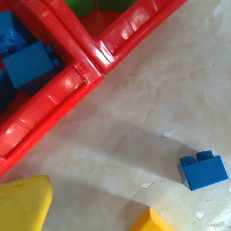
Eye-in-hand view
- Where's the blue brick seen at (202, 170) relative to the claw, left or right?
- right
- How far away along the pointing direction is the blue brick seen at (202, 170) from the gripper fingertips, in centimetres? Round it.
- approx. 5 cm
